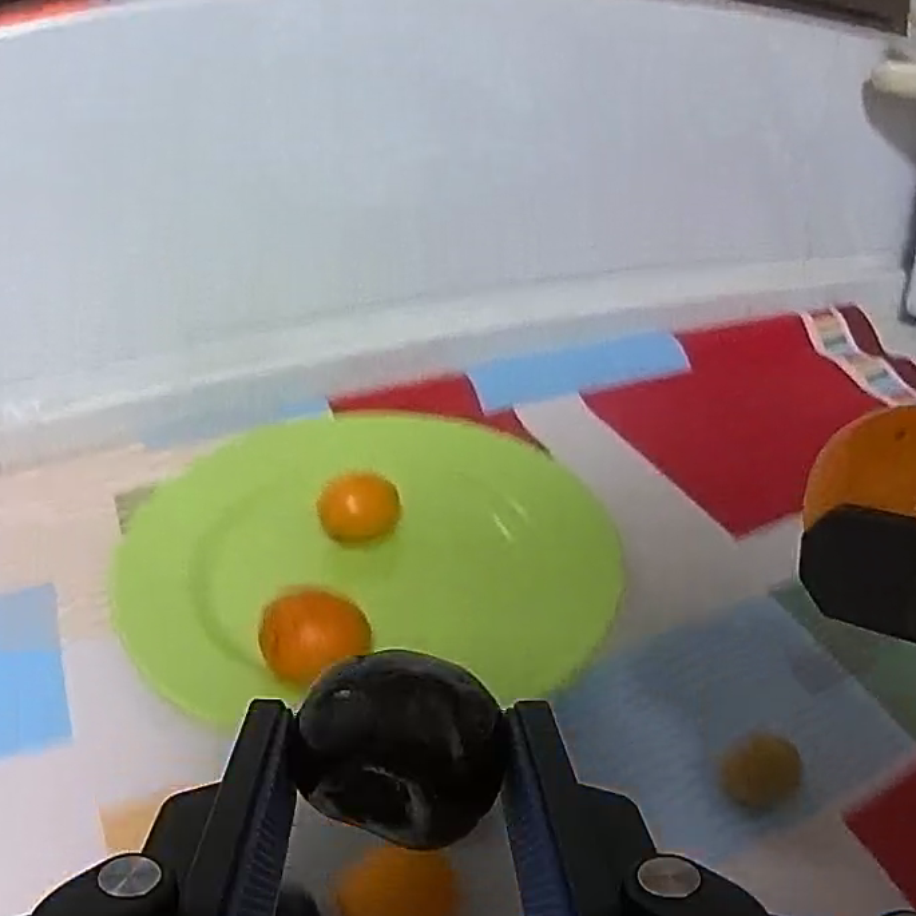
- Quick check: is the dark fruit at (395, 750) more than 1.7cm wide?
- yep
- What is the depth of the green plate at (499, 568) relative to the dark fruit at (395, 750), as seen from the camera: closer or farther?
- farther
